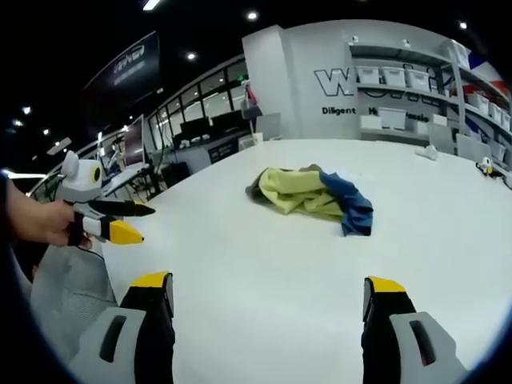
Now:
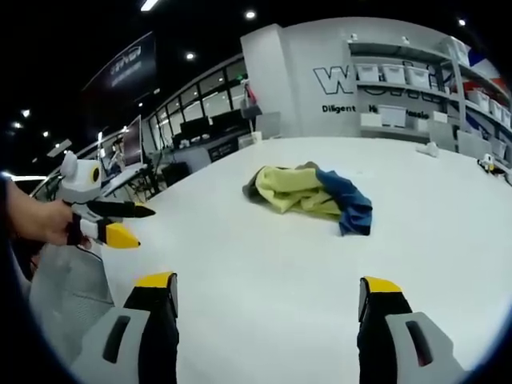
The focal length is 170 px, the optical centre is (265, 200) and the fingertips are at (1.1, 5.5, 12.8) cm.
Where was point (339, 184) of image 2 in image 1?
[342, 186]
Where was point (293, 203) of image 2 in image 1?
[296, 204]
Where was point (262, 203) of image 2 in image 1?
[265, 204]
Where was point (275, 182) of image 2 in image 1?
[279, 183]
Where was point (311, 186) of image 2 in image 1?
[315, 187]
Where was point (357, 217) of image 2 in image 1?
[358, 218]
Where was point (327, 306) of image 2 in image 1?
[331, 304]
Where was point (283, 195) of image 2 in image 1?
[286, 196]
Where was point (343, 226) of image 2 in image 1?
[345, 227]
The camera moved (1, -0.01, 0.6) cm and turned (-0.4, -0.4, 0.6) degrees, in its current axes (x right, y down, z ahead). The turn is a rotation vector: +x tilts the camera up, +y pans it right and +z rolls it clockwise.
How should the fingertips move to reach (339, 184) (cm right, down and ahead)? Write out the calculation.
In image 1: (342, 186)
Lens distortion: small
Corrected for the turn = (342, 186) rotated by (0.4, 0.4, -0.6) degrees = (343, 184)
Shift in x = 343 - 339 = 4 px, too small to triangulate
Estimated depth ≈ 26.6 cm
Right of the camera ≈ 12.5 cm
Down from the camera ≈ -2.7 cm
From the fingertips = (right, down, depth) - fingertips = (12.5, -2.7, 26.6) - (1.1, 5.5, 12.8) = (11.4, -8.2, 13.8) cm
Between the fingers? no
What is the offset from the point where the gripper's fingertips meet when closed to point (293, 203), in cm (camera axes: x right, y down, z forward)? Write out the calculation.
In image 1: (296, 204)
Lens distortion: small
Corrected for the turn = (296, 204) rotated by (0.4, 0.4, -0.6) degrees = (297, 202)
Shift in x = 297 - 293 = 4 px, too small to triangulate
Estimated depth ≈ 34.3 cm
Right of the camera = (x - centre x) * depth / focal length = (293 - 265) * 34.3 / 170 = 5.6 cm
Down from the camera = (y - centre y) * depth / focal length = (203 - 200) * 34.3 / 170 = 0.6 cm
From the fingertips = (right, down, depth) - fingertips = (5.6, 0.6, 34.3) - (1.1, 5.5, 12.8) = (4.5, -4.9, 21.5) cm
Between the fingers? no
